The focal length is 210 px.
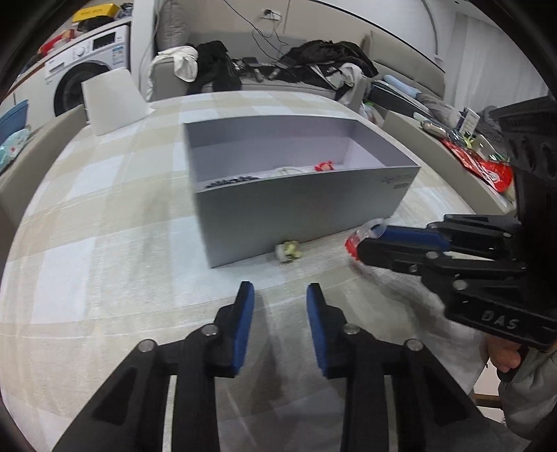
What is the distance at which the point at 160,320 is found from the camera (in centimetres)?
10.8

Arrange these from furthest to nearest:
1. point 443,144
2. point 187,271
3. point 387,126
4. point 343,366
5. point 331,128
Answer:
point 387,126 → point 443,144 → point 331,128 → point 187,271 → point 343,366

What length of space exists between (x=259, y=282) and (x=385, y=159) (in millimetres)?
168

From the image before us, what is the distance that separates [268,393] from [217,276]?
0.079m

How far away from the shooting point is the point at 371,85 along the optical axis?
1.610 meters

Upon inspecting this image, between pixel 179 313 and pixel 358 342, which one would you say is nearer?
pixel 358 342

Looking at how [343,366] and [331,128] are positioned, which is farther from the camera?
[331,128]

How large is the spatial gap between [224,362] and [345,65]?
5.147ft

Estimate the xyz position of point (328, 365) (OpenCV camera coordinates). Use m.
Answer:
(0.017, 0.044, 0.064)

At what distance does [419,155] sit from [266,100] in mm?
355

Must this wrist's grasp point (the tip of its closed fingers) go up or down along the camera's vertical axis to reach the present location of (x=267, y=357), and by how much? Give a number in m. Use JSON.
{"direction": "down", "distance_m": 0.032}

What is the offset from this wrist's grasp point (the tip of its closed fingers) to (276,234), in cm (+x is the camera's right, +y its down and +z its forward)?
(-0.1, -3.7, 0.8)

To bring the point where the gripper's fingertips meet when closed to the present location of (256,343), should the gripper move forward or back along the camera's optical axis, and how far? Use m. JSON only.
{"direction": "back", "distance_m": 0.020}

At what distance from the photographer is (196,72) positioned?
78.3 centimetres

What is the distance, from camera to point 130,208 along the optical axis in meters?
0.160

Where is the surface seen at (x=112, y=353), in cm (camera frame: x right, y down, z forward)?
(-10.0, 7.0, 8.6)

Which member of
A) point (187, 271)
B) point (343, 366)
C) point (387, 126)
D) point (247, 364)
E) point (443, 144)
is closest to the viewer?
point (343, 366)

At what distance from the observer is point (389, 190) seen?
0.157 meters

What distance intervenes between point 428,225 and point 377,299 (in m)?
0.067

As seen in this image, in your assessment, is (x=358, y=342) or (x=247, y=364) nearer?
(x=358, y=342)

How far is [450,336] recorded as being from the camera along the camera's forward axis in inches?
4.72

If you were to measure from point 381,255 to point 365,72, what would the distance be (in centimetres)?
163.6

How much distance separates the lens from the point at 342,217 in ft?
0.517

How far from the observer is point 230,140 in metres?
0.171

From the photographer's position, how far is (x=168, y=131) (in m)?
0.266

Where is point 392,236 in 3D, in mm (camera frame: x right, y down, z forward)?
(75, 0, 126)

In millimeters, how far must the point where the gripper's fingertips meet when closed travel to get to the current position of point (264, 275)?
16
